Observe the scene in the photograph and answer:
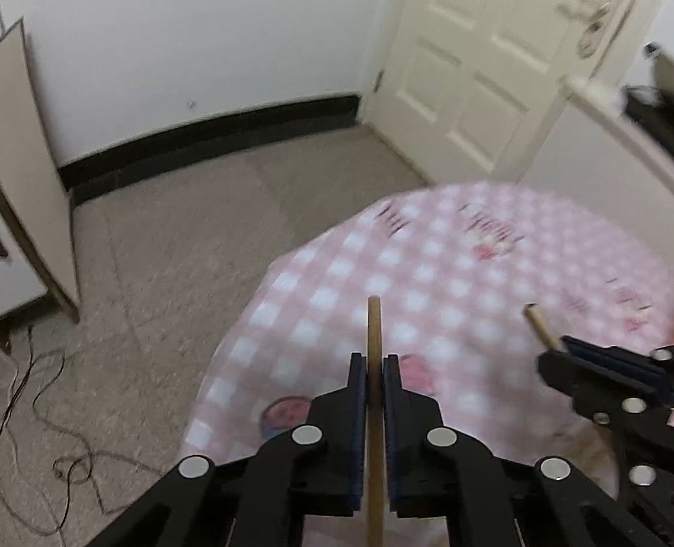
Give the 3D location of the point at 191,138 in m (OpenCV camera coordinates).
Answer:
(-0.588, -0.532, 1.311)

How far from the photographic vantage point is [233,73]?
120.1 cm

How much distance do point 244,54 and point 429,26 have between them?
696 mm

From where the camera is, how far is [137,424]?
73.1 cm

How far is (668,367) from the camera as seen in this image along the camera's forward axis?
0.298ft

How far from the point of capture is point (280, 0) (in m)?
1.035

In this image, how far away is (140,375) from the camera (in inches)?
31.69

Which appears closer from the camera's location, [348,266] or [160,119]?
[348,266]

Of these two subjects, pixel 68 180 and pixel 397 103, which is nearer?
pixel 68 180

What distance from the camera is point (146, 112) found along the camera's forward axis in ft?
3.677

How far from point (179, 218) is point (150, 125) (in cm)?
41.9

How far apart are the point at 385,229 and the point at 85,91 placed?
125.3 cm

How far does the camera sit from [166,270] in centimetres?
99.7

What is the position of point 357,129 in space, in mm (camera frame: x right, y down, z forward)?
(83, -665, 1607)

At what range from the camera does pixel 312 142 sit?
4.873 ft

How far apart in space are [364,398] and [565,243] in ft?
0.872

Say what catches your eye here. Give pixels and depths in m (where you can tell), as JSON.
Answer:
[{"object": "pink checked table", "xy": [432, 264], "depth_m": 0.232}, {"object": "wooden chopstick", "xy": [373, 324]}, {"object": "closed door", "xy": [491, 58], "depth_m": 0.975}]
